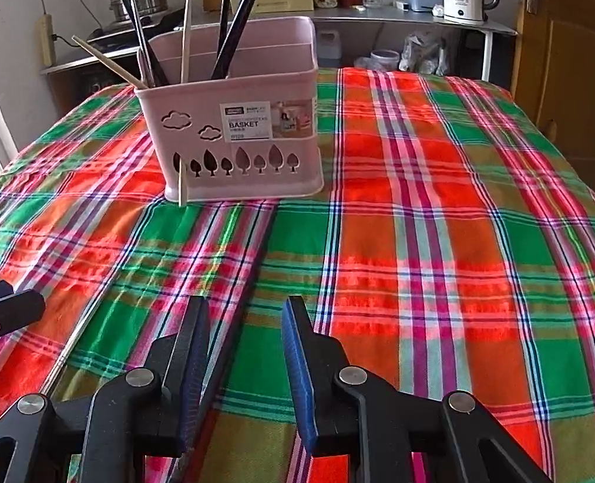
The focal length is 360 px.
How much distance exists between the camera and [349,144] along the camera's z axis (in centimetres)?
37.4

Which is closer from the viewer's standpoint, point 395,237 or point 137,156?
point 395,237

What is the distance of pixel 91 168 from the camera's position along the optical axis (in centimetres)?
36.7

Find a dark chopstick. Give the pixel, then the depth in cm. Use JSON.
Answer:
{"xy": [246, 295], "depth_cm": 23.5}

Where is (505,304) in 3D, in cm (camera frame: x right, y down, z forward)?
(14.2, 4.4, 21.3)

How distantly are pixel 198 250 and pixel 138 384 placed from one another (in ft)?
0.66

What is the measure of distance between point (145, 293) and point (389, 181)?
22.4 cm

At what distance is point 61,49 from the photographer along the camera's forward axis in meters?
1.17

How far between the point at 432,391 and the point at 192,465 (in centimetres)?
13.2

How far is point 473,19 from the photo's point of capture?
931 millimetres

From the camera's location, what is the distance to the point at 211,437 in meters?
0.17

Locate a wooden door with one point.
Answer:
[574, 0]

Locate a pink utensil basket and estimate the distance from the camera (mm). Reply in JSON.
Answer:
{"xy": [239, 129], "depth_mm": 272}

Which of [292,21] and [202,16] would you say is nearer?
[292,21]

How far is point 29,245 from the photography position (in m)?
0.27

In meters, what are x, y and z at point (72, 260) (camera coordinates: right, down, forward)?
(-0.187, 0.019, 0.261)

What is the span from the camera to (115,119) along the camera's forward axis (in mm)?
483

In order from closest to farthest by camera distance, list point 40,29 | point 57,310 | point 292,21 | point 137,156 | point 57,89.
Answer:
point 57,310
point 292,21
point 137,156
point 40,29
point 57,89

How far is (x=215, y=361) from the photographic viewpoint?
200mm

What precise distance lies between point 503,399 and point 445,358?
0.05 meters
